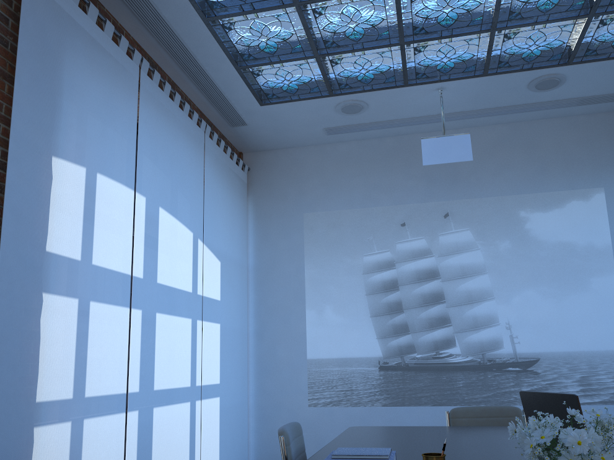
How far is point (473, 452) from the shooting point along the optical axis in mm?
2578

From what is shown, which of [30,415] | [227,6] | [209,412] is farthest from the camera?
[209,412]

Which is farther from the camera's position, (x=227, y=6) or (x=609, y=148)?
(x=609, y=148)

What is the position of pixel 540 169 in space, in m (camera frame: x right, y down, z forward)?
(2.70, -0.70, 6.41)

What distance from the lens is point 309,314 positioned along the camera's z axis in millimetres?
6613

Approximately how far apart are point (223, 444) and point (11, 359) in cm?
323

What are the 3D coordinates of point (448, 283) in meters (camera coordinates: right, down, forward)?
(1.64, 0.62, 6.33)

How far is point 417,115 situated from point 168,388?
4.01 m

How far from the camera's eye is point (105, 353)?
373cm

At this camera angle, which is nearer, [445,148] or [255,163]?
[445,148]

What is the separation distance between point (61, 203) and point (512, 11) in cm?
376

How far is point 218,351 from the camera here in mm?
5704

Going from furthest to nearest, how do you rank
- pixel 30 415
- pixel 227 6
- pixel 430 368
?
pixel 430 368
pixel 227 6
pixel 30 415

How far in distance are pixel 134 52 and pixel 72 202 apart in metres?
1.60

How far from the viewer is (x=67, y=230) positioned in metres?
3.46

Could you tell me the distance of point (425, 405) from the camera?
608 cm

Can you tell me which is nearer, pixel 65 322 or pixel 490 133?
pixel 65 322

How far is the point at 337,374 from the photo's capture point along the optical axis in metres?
6.37

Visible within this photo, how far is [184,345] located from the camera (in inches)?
195

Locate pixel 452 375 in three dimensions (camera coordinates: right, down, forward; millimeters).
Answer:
(1630, 1630, 6091)

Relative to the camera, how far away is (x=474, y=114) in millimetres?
6324

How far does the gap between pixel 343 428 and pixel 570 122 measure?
174 inches

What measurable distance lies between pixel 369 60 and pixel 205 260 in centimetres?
252
